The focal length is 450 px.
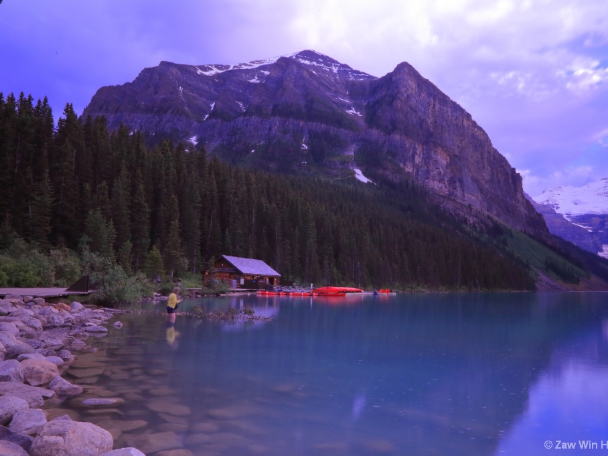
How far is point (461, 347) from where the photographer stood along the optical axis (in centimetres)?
2175

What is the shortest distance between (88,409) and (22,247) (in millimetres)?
38570

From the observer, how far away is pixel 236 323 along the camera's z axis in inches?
1090

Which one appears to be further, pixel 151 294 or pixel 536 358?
pixel 151 294

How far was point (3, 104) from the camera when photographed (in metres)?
56.0

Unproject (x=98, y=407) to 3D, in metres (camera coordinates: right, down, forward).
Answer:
(-4.72, 4.11, 10.28)

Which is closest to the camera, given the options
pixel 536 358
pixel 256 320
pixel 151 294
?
pixel 536 358

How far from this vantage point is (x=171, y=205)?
67.2 meters

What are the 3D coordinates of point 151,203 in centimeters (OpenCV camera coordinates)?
(-2305, -374, 6778)

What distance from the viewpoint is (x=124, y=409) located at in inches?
405

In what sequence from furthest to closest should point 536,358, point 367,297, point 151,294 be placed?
point 367,297, point 151,294, point 536,358

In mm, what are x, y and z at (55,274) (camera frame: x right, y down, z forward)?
(-21136, 3927, 38160)

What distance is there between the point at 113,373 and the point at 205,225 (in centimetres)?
6380

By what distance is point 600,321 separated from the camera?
3959 centimetres

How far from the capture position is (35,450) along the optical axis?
7176 mm

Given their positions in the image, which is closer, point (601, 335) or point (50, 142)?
point (601, 335)

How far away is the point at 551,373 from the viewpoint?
16796mm

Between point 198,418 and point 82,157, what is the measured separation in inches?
2339

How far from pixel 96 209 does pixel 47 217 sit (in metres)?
6.41

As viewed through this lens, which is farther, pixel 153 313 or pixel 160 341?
pixel 153 313

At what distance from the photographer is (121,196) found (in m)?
57.8

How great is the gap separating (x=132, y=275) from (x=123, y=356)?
34024 mm

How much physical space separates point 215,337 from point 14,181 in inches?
1708
